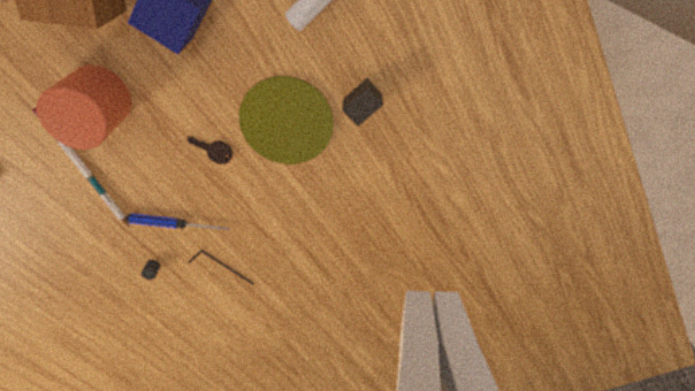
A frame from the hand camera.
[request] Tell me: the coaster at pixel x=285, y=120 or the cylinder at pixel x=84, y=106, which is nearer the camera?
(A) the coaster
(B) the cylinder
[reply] (B)
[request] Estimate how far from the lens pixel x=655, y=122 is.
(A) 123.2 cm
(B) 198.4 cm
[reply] (A)
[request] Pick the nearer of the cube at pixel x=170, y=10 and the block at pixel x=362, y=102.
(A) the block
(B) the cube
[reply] (B)
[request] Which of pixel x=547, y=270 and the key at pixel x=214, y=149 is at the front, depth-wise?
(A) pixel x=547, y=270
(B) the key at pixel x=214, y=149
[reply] (B)
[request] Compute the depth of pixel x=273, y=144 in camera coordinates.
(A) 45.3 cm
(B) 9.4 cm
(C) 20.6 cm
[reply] (A)
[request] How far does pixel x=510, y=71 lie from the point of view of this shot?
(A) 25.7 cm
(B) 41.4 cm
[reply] (B)
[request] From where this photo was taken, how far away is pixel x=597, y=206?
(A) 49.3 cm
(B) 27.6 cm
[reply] (A)
